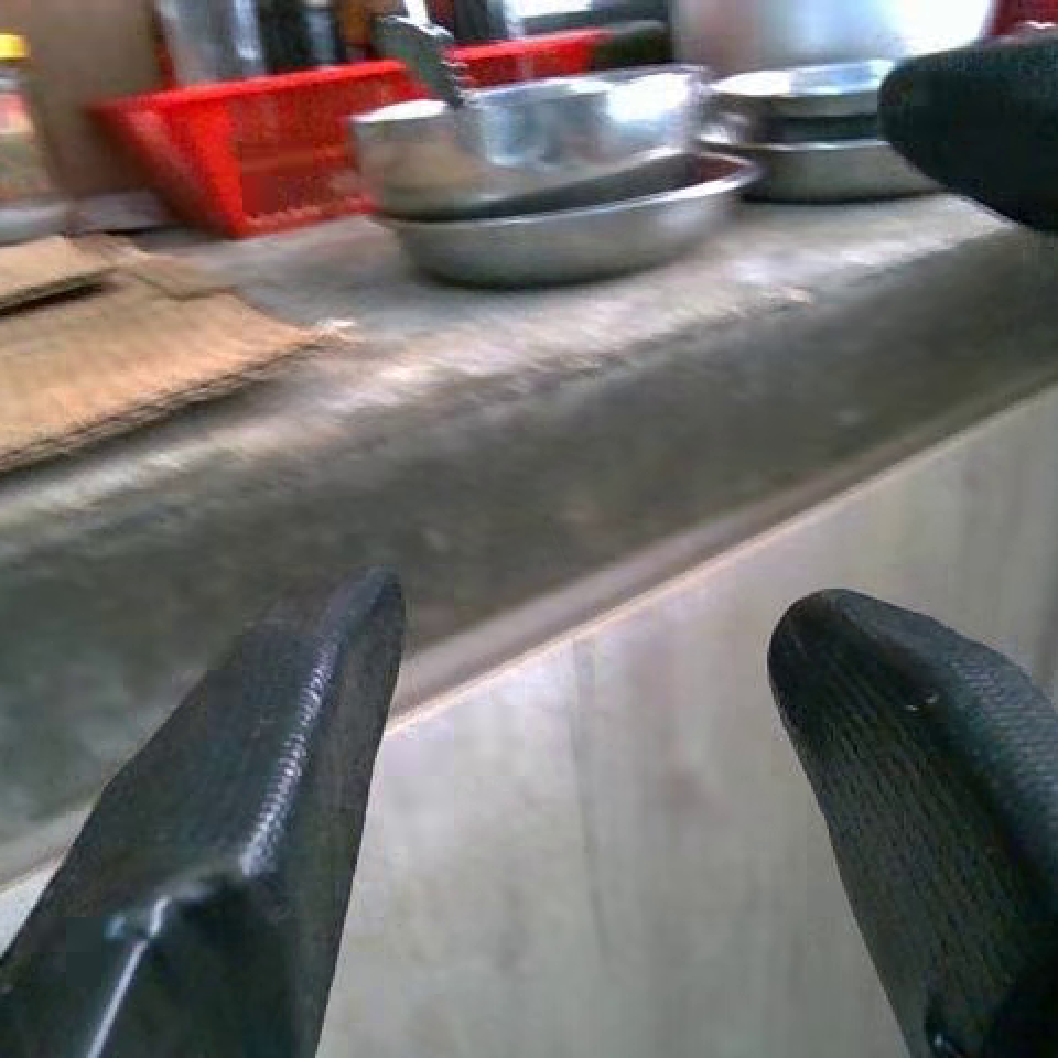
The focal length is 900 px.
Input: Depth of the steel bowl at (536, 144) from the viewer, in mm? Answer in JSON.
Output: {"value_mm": 325}
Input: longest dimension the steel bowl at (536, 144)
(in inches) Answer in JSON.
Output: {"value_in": 5.3}
